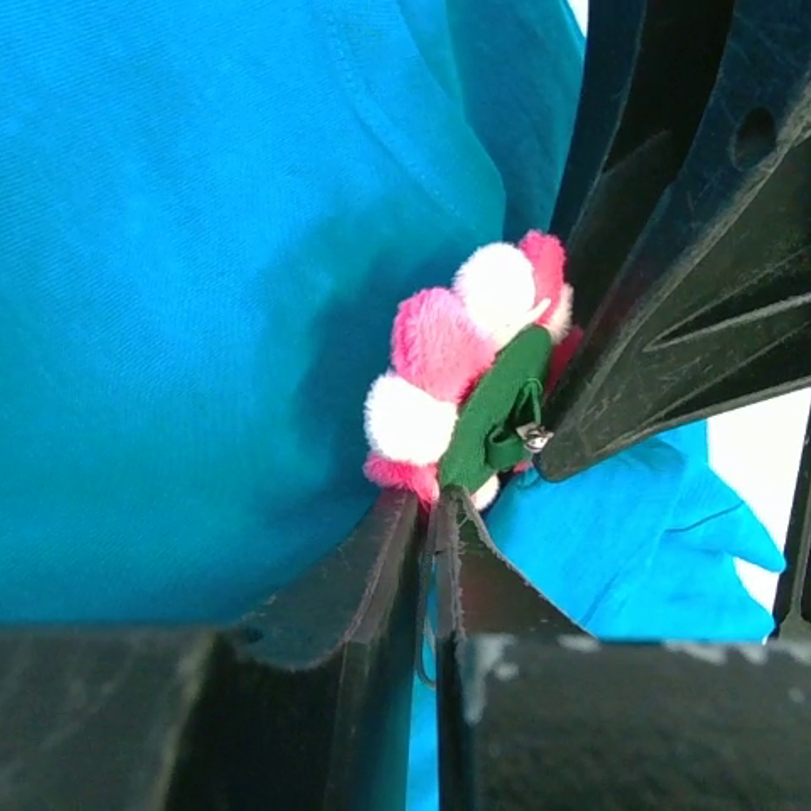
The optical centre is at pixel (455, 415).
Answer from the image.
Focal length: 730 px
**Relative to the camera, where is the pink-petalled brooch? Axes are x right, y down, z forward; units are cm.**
(0.5, -1.4, 13.0)

